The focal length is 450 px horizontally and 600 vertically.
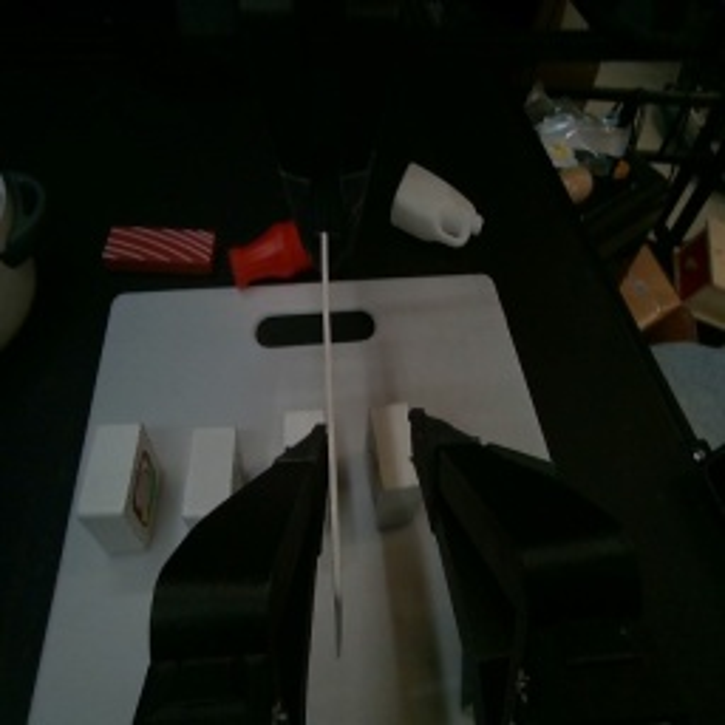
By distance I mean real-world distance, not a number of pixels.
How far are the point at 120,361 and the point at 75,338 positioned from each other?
40 millimetres

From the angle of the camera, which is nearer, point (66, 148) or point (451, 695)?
point (451, 695)

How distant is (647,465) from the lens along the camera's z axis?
0.30 m

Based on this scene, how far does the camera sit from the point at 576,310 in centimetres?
35.8

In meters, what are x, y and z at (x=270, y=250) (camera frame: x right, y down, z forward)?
(-0.070, -0.065, 0.331)

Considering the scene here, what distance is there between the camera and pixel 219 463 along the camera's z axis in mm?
230

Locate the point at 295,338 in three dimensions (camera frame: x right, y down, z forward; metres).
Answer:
(-0.049, -0.015, 0.320)

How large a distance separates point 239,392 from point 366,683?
0.511ft

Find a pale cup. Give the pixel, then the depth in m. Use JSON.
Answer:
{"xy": [431, 199], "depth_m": 0.369}

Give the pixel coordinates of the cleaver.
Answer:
(329, 397)

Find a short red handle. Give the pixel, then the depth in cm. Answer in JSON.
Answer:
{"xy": [270, 256], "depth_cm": 33.1}

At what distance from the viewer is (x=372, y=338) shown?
1.067 ft

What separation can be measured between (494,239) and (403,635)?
0.26 metres

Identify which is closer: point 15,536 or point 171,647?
point 171,647

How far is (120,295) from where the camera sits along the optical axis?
330 mm

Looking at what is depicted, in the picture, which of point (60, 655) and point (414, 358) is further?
point (414, 358)

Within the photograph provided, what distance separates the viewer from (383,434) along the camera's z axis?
9.52 inches

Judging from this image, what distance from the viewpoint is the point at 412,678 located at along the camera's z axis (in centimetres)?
22.6

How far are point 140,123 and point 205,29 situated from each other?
10.8 cm

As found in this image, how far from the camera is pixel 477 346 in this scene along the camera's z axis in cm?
32.9
